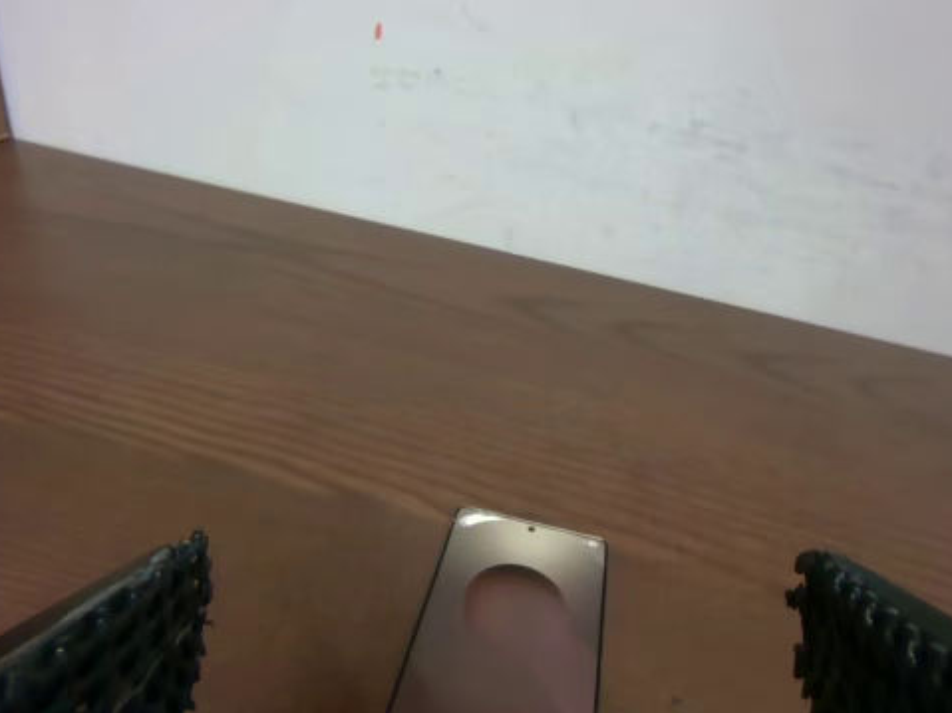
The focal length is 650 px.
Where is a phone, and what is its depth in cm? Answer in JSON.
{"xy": [501, 658], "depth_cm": 26.5}
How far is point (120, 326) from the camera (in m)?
0.398
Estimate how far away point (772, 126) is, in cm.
53.6
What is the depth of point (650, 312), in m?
0.570
